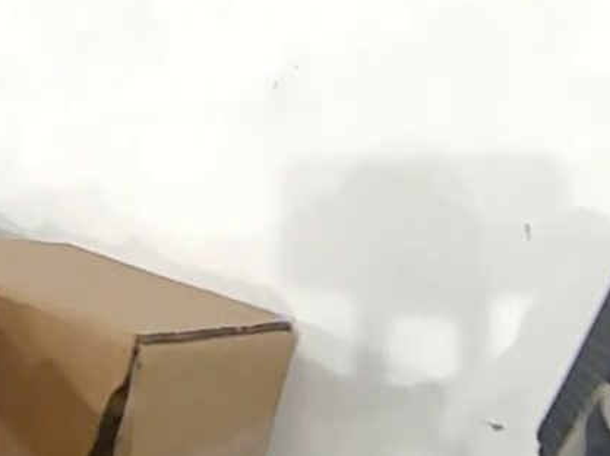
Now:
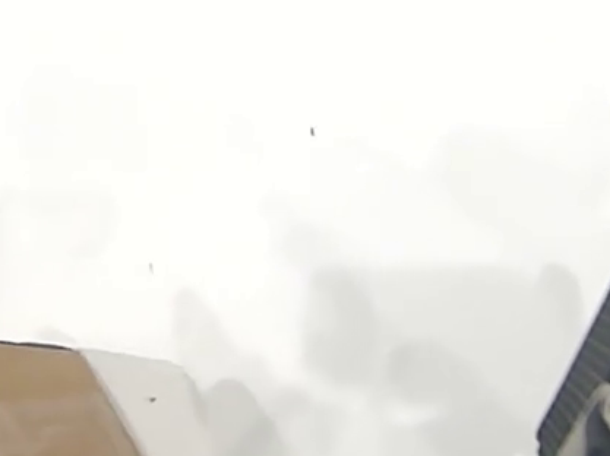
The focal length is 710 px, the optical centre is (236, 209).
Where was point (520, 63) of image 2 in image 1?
out of view
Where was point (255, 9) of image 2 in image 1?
out of view
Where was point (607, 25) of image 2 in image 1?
out of view
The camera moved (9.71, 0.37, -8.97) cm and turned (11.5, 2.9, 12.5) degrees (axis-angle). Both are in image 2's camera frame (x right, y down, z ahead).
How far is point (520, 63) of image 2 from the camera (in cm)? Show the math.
In image 1: out of view, so can't triangulate
Estimated depth ≈ 23.5 cm
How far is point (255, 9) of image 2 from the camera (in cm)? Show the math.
In image 1: out of view, so can't triangulate
Estimated depth ≈ 27.4 cm
